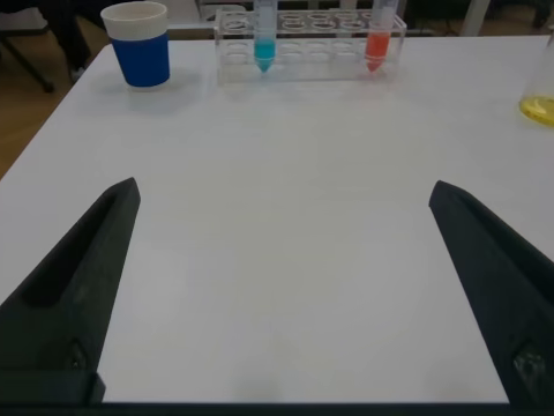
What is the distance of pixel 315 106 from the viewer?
0.459m

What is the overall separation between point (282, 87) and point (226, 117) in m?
0.103

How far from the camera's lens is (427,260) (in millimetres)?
293

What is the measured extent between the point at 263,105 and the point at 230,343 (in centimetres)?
30.7

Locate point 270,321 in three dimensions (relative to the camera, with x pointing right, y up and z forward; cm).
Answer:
(-0.4, -7.6, 25.1)

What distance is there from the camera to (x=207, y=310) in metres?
0.255

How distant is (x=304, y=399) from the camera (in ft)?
0.710

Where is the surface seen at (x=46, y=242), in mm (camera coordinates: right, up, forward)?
(-189, -28, 293)

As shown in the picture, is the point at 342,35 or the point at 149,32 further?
the point at 342,35

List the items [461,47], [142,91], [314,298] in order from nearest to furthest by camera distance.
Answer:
1. [314,298]
2. [142,91]
3. [461,47]

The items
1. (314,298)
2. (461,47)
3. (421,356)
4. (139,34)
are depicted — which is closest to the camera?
(421,356)

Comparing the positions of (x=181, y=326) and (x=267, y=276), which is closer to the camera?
(x=181, y=326)

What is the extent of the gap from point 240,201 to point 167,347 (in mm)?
142

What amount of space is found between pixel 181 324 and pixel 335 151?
0.772 ft

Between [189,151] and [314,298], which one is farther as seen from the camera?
[189,151]

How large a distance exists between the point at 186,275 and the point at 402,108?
13.29 inches

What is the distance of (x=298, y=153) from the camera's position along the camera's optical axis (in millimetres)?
390

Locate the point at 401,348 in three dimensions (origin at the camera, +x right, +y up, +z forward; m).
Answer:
(0.079, -0.089, 0.242)

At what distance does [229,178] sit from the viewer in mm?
357

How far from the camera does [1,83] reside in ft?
6.797

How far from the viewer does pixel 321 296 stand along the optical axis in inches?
10.51

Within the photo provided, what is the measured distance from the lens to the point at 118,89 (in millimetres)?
485
